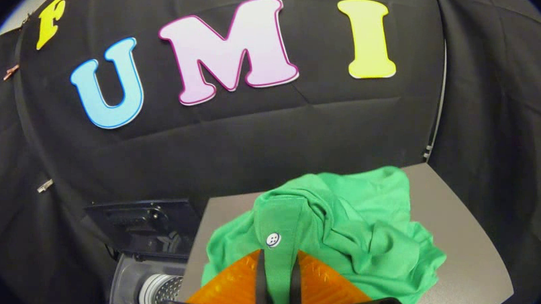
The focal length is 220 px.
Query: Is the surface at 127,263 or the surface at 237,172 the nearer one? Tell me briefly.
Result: I'd say the surface at 127,263.
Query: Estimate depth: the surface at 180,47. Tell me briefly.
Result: 53.2 centimeters.
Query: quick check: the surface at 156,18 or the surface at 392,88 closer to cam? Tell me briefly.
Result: Going with the surface at 156,18.
